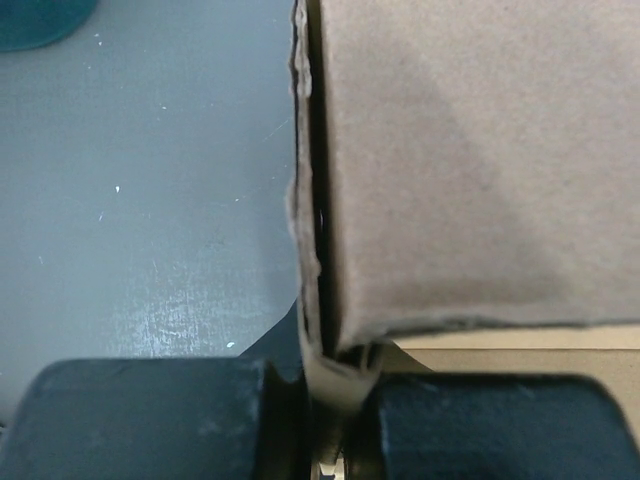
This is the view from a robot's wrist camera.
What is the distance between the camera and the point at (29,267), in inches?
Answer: 9 in.
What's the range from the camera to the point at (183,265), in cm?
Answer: 21 cm.
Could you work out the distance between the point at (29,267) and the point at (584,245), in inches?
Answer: 10 in.
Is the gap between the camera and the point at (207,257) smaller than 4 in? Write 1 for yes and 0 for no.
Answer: 0
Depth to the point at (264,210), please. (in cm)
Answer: 21 cm.
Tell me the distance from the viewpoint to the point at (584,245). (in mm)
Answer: 63 mm.
